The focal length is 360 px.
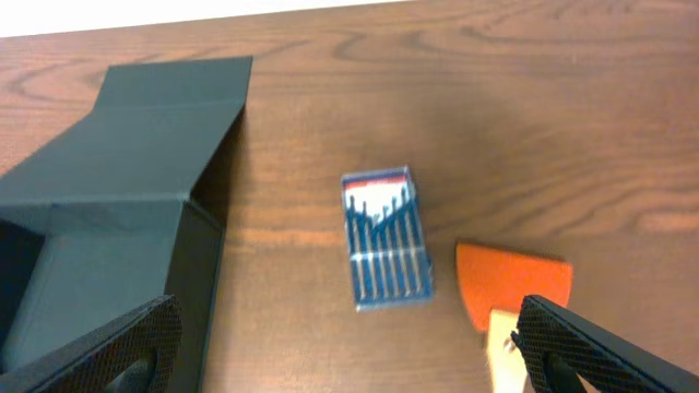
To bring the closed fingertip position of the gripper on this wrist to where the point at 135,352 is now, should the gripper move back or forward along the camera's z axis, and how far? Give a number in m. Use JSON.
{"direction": "back", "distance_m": 0.019}

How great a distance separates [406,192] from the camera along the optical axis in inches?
14.09

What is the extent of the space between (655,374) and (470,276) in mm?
260

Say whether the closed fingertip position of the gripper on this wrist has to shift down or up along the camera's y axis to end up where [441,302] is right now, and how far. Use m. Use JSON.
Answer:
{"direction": "down", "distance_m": 0.062}

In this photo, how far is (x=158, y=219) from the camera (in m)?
0.325

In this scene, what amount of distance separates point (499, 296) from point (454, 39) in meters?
0.320

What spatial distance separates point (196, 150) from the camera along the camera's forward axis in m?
0.346

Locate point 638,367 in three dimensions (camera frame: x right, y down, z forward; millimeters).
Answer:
(52, 31, 62)

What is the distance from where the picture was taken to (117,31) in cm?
50.2

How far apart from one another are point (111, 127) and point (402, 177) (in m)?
0.334

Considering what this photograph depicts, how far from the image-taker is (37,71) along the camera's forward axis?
482 millimetres

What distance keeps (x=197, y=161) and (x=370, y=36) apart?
278 mm

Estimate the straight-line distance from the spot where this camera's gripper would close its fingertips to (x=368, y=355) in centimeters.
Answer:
23.2

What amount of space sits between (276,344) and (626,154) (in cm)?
39.6

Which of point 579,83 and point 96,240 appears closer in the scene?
point 96,240

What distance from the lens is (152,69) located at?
464 millimetres

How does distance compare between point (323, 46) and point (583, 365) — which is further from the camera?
point (323, 46)

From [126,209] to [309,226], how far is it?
16.4 cm

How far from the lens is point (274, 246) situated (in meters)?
0.351

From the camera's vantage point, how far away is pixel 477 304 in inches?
11.83

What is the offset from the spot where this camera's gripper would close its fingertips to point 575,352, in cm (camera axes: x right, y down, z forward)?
(4.7, -0.2, -2.2)

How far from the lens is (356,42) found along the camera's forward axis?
0.458m

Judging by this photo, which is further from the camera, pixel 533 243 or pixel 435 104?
pixel 435 104

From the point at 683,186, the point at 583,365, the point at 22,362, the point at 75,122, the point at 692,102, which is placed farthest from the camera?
the point at 75,122

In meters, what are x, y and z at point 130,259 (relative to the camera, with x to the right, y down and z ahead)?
(-0.216, 0.064, 0.352)

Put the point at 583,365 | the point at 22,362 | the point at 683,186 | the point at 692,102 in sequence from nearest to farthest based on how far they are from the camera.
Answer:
the point at 583,365 < the point at 22,362 < the point at 683,186 < the point at 692,102

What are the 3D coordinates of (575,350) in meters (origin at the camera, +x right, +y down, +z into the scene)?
(0.047, 0.032, 0.072)
